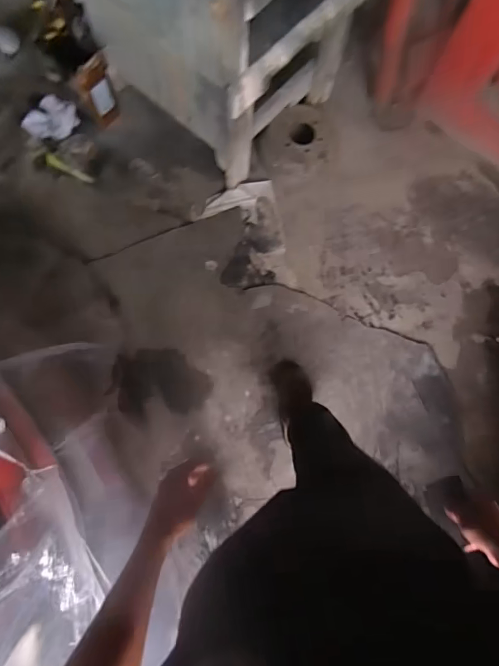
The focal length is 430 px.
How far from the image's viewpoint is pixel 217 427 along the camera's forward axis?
4.527ft

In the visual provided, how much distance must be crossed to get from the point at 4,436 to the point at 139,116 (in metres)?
1.282

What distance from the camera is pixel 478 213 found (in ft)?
5.290

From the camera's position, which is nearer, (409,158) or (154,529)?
(154,529)

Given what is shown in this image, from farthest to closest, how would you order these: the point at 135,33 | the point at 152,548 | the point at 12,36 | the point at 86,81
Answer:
the point at 12,36
the point at 86,81
the point at 135,33
the point at 152,548

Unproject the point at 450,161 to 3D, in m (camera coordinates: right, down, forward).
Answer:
(0.741, -0.632, 1.578)

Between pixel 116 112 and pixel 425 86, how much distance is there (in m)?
1.098

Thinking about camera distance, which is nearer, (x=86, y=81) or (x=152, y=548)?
(x=152, y=548)

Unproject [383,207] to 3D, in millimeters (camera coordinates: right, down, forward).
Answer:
(496, -465, 1591)

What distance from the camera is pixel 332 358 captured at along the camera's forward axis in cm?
140.7

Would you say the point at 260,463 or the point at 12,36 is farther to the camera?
the point at 12,36

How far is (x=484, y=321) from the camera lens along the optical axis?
145.6 centimetres

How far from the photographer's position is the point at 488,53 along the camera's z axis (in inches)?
51.88

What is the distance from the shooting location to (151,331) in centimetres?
144.5

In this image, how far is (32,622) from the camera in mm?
572

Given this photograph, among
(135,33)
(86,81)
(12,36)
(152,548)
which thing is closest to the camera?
(152,548)

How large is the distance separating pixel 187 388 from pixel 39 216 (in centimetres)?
77.8

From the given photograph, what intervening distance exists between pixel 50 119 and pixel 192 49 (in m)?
0.700

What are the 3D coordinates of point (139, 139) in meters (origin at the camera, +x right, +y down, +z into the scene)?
(-0.397, -0.698, 1.551)

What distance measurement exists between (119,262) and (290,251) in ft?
1.949

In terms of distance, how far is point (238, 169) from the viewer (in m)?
1.480

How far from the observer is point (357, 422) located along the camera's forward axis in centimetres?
138.7

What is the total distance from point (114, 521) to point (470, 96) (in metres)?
1.639
